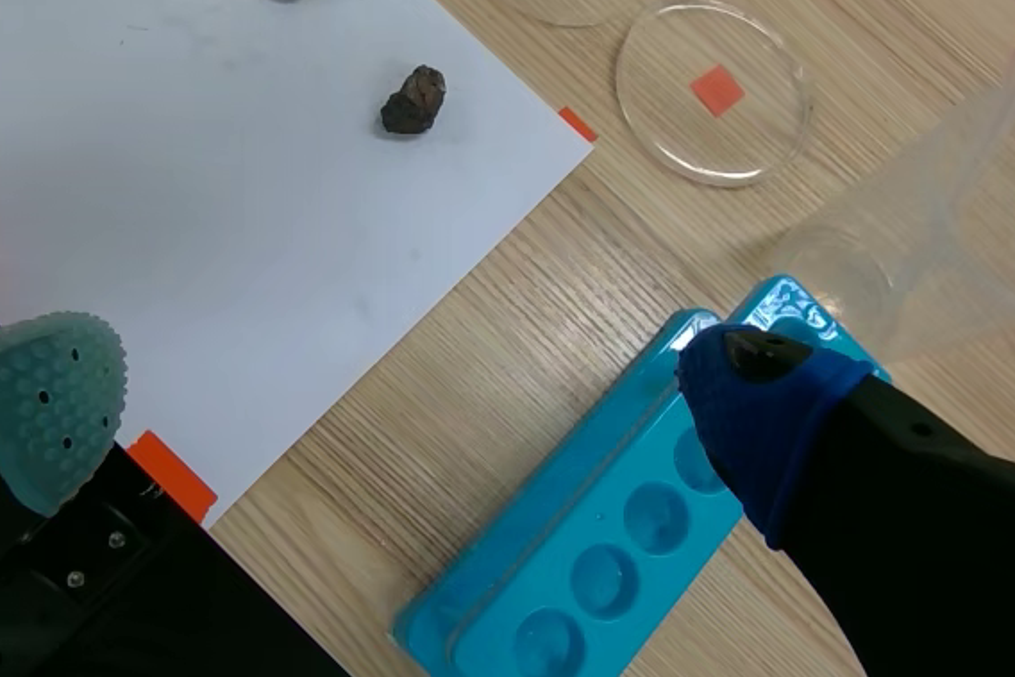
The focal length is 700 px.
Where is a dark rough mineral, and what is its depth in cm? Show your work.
Position in the image: (410, 111)
Opposite edges: (392, 132), (442, 76)
Span in pixels = sqrt((442 - 392)**2 + (132 - 76)**2) = 75 px
Physical span ~ 2.9 cm
Distance from the camera = focal length * physical span / span in pixels = 700 * 2.9 / 75 = 27.1 cm
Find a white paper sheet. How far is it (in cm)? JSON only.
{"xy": [134, 138], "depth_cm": 26.3}
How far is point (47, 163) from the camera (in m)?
0.255
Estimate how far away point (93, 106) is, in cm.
26.3
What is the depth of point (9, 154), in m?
0.253
